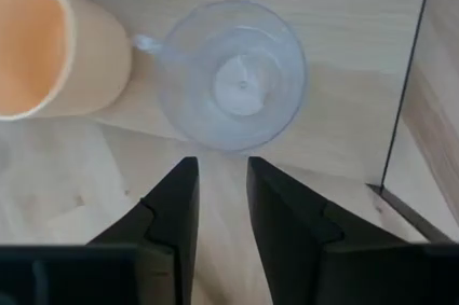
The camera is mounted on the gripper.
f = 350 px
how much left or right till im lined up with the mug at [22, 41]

12.4 centimetres left.

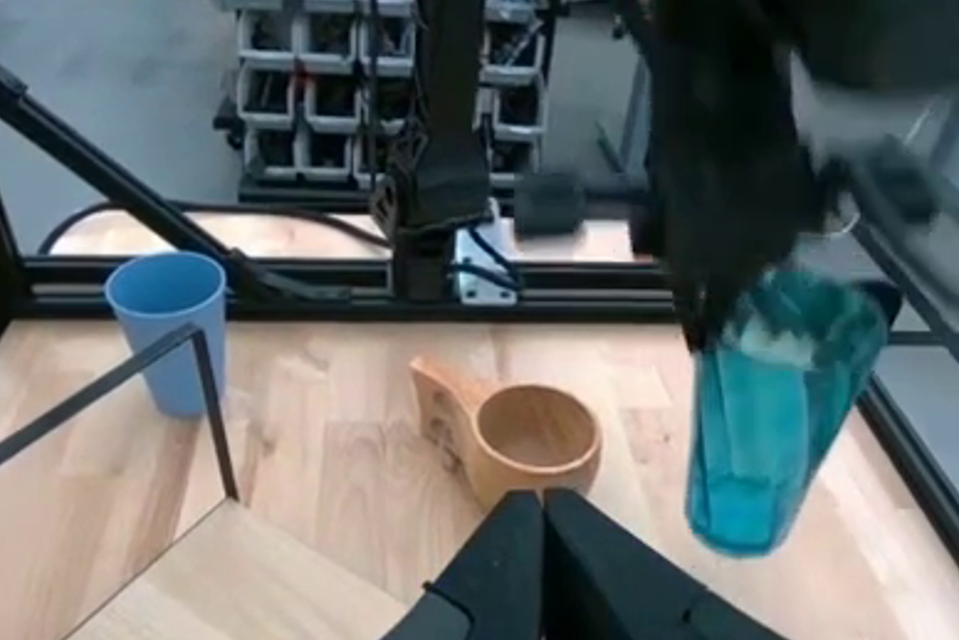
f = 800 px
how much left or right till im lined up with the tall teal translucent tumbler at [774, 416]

15.7 centimetres right.

